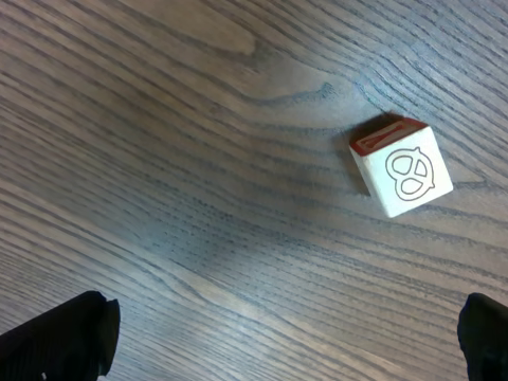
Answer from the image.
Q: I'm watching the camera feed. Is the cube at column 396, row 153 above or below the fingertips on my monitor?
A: The cube at column 396, row 153 appears above the fingertips in the 2D image.
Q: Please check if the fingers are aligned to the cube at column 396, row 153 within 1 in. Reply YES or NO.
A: NO
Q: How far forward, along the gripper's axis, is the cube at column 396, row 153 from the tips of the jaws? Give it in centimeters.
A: I'd say 6.0 cm.
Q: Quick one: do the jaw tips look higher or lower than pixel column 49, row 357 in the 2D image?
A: The jaw tips are higher in the 2D image.
